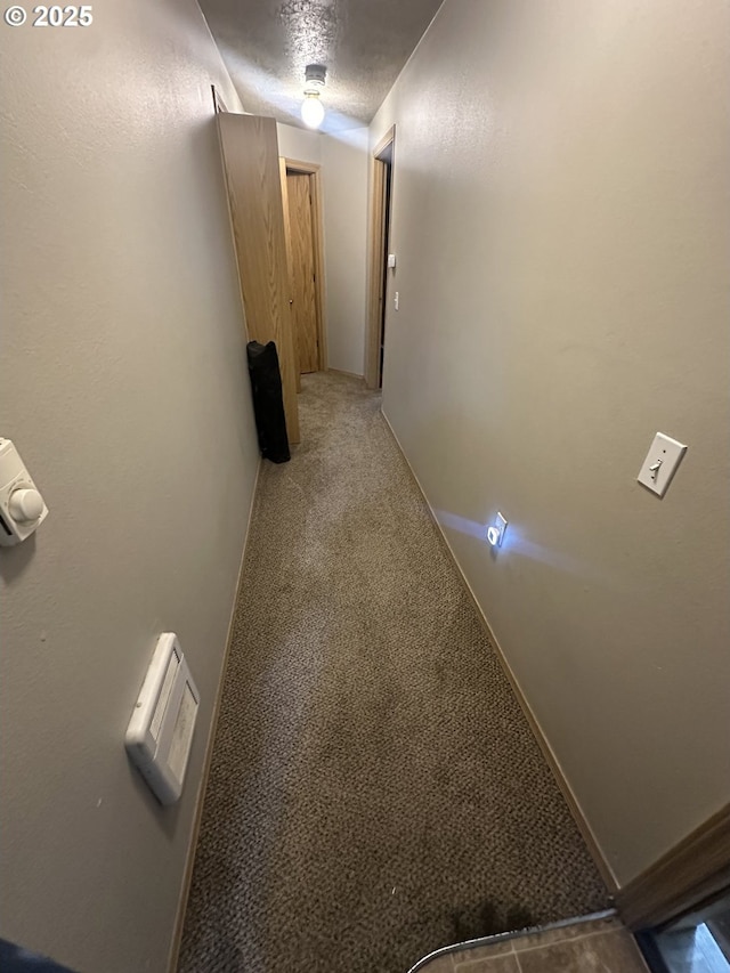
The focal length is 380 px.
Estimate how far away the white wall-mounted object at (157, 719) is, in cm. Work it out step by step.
Edge pixels: (176, 636), (147, 786)
True size ≈ 33.9 cm
Size in pixels = √((176 - 147)² + (786 - 636)²) = 153 px
Depth = focal length · true size / size in pixels = 380 · 33.9 / 153 = 84.2 cm
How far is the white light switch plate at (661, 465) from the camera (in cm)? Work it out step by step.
Edge pixels: (673, 438), (646, 490)
True size ≈ 11.9 cm
Size in pixels = √((673 - 646)² + (490 - 438)²) = 59 px
Depth = focal length · true size / size in pixels = 380 · 11.9 / 59 = 76.6 cm
